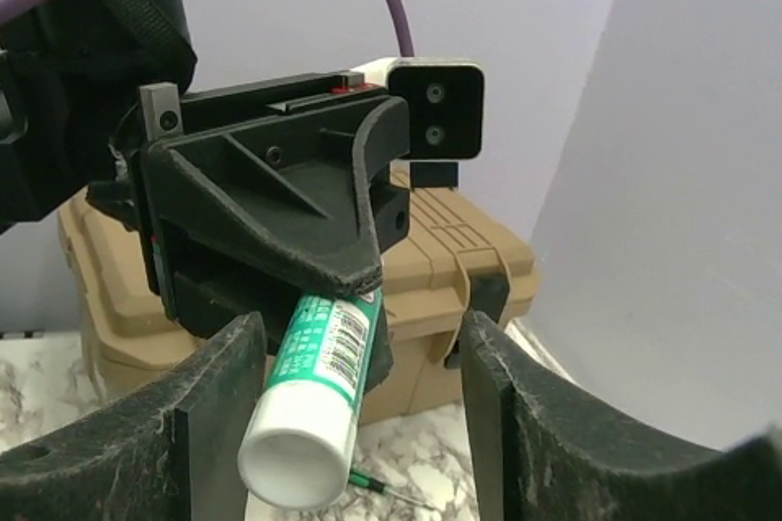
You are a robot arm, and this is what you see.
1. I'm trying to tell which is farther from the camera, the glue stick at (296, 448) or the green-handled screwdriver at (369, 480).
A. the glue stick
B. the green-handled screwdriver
B. the green-handled screwdriver
